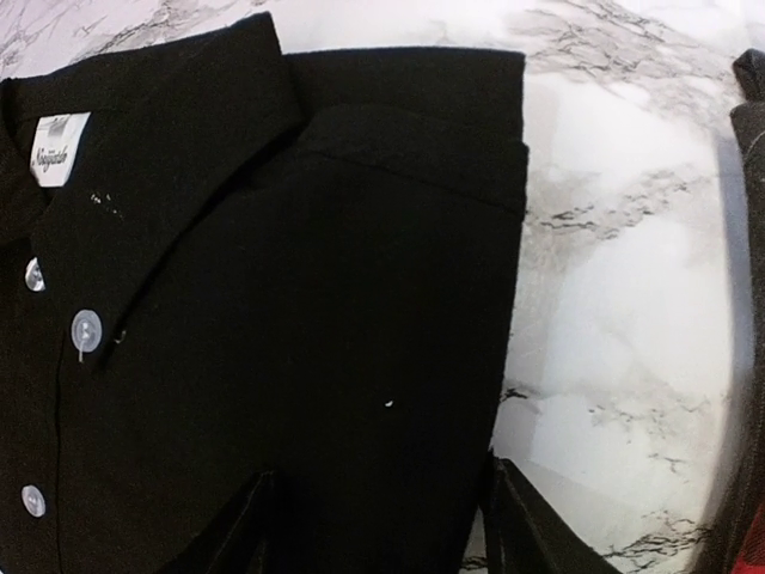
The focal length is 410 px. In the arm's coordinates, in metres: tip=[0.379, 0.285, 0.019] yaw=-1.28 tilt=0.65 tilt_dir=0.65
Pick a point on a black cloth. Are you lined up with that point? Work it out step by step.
Black cloth: pixel (285, 232)
Spot straight below the gripper: (377, 492)
Gap right in the image: about -0.017 m
Gap up in the image: about 0.062 m
Image right, in the arm's axes = (cos(yaw), sin(yaw)) = (cos(-1.28), sin(-1.28)) = (0.287, -0.958)
Image up, in the arm's axes = (-sin(yaw), cos(yaw)) = (0.958, 0.287)
Move = gap right * image right + gap up * image up = -0.017 * (0.287, -0.958) + 0.062 * (0.958, 0.287) = (0.055, 0.034) m
Goal = tip + move = (0.379, 0.285) + (0.055, 0.034) = (0.434, 0.319) m
Distance to move = sqrt(0.055^2 + 0.034^2) = 0.065 m
Lined up (within 0.02 m)? 0.065 >= 0.02, so no
